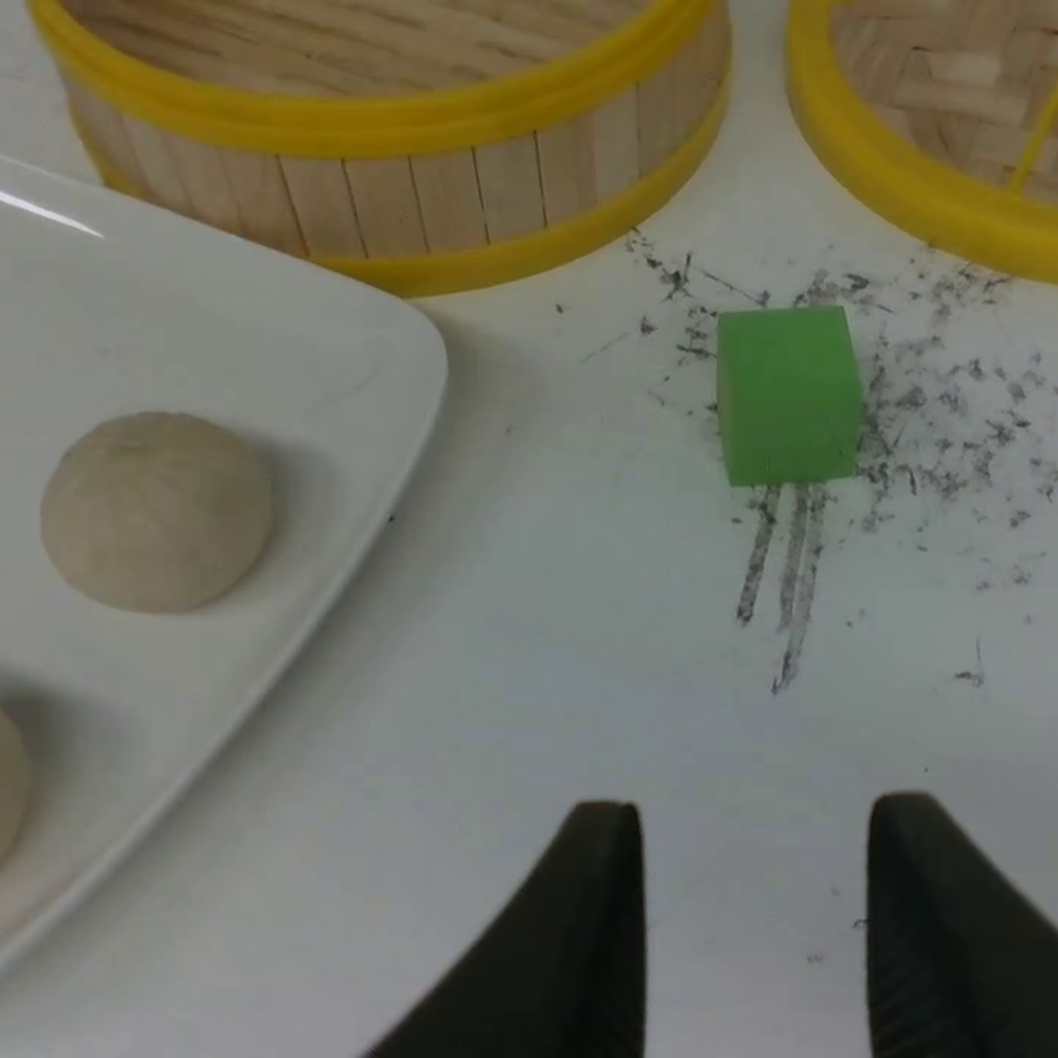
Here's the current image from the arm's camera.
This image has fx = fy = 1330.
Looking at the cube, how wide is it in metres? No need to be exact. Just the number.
0.04

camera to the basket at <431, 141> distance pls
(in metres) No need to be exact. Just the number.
0.37

